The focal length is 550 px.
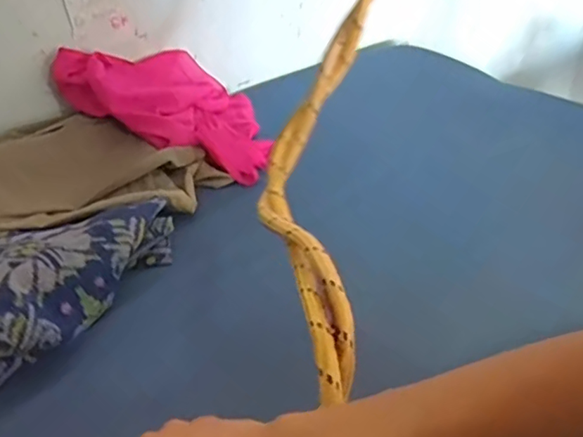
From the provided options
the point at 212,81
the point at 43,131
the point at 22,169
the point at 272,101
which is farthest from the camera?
the point at 272,101

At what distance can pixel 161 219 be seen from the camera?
2.085 ft

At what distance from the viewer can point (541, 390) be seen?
286 millimetres

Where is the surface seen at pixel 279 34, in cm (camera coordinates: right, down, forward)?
(-2.2, -33.9, 100.6)

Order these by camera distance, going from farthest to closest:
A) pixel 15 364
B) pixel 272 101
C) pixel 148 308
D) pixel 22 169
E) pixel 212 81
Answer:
pixel 272 101, pixel 212 81, pixel 22 169, pixel 148 308, pixel 15 364

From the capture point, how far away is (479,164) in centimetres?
91.5

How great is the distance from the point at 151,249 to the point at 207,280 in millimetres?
82

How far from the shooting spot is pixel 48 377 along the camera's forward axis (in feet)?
1.906

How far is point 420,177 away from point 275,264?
1.682 ft

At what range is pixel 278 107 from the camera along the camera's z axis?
3.561 feet

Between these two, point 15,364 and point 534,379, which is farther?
point 15,364

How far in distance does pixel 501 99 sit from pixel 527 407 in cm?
78.4

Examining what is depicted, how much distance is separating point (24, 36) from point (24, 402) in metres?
0.464

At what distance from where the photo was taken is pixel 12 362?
0.490 m

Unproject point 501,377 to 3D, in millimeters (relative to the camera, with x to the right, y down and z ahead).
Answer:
(113, 86, 290)

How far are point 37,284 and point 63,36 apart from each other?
40.6 cm

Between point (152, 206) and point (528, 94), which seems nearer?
point (152, 206)

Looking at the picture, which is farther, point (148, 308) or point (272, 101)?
point (272, 101)

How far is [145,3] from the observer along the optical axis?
0.816 meters

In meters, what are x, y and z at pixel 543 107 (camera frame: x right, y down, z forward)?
(0.428, -0.189, 0.914)

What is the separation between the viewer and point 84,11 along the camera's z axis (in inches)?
30.21

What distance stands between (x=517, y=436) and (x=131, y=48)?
0.754 meters

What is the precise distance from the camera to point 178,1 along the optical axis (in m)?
0.847
